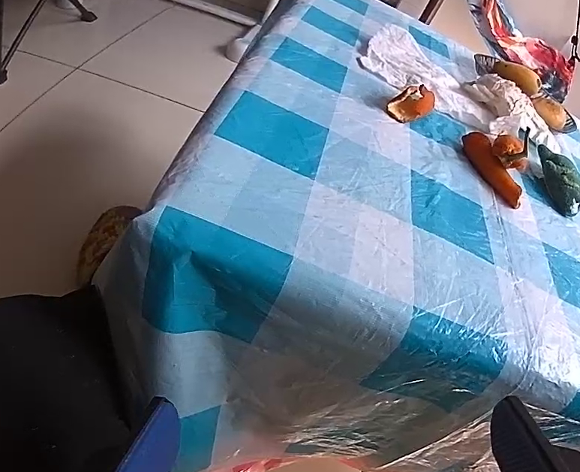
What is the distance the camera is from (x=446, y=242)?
0.773 feet

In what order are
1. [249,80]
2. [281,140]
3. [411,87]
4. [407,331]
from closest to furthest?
[407,331]
[281,140]
[249,80]
[411,87]

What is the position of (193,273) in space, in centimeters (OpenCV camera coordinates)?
(-3.9, 1.4, 18.3)

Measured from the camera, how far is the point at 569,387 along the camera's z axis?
19.8cm

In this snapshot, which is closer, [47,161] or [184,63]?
[47,161]

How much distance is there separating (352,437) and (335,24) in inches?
14.34

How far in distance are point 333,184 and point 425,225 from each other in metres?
0.054

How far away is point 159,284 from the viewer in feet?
0.608

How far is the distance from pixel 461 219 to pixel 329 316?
0.398 ft

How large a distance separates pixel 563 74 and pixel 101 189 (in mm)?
1289

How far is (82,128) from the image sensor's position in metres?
0.839

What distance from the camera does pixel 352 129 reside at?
0.926 feet

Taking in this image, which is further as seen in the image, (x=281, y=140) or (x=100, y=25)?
(x=100, y=25)

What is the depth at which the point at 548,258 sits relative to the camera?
274 millimetres

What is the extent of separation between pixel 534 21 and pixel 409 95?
1186mm

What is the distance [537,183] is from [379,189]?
19.6 cm

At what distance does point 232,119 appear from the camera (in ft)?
0.785

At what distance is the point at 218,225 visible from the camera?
0.184 meters

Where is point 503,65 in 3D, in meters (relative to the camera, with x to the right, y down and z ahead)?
(0.263, -0.221, 0.511)

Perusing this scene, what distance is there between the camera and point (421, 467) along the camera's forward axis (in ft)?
0.905

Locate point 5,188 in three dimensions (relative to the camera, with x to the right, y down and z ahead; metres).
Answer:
(-0.486, -0.091, 0.680)

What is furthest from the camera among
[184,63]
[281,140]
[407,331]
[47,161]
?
[184,63]
